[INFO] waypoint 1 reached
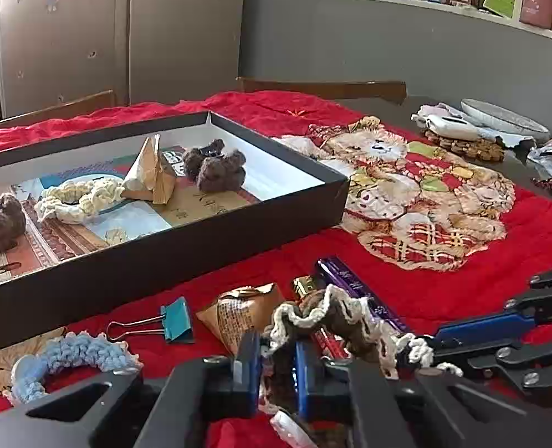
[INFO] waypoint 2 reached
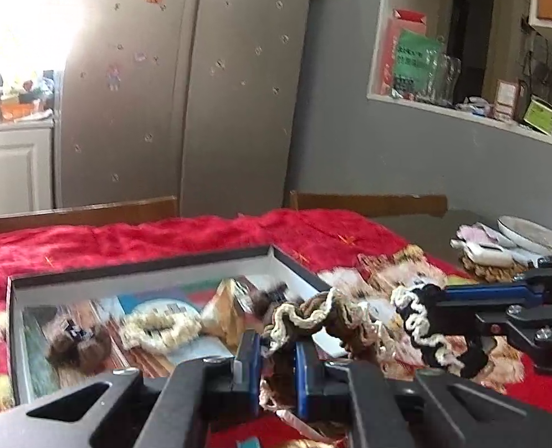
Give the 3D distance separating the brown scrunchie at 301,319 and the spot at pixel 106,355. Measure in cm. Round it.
About 24 centimetres.
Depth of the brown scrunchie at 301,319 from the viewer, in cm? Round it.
About 15 centimetres.
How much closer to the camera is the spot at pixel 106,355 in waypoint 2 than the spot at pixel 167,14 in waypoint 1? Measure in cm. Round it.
99 centimetres.
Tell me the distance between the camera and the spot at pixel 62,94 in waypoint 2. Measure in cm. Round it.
About 117 centimetres.
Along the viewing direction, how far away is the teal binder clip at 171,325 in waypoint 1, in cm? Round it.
About 22 centimetres.
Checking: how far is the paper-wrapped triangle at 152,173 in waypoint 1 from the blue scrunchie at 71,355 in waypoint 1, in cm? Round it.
About 17 centimetres.
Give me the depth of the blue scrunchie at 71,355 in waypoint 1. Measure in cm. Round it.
About 18 centimetres.
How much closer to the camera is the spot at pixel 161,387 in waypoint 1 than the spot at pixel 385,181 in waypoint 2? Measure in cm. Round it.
132 centimetres.
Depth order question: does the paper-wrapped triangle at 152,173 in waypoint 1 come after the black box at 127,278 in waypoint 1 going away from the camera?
Yes.
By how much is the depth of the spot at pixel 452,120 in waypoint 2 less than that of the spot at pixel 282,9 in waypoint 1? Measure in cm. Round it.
27 centimetres.
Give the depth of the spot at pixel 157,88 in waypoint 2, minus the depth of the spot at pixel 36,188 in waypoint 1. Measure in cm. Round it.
101 centimetres.
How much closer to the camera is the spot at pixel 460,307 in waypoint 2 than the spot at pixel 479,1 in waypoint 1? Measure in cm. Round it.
77 centimetres.
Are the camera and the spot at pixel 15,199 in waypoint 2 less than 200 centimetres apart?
Yes.
